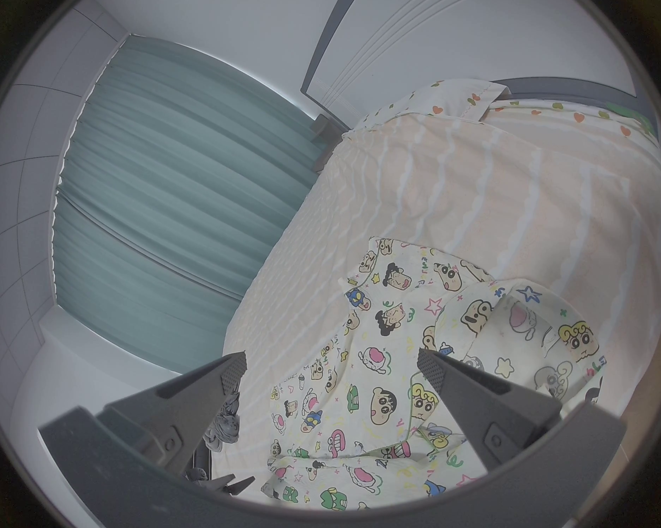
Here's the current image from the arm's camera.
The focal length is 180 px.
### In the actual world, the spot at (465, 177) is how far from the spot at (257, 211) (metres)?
About 1.489 metres, straight-line.

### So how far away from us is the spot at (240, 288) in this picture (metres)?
It's about 1.653 metres away.

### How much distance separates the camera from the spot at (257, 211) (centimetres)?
Looks like 143.8 centimetres.

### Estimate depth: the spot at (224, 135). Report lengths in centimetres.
It's 110.4 centimetres away.

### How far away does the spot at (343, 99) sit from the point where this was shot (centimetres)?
The camera is 76.0 centimetres from the spot at (343, 99).

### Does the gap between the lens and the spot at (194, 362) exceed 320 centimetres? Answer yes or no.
No.

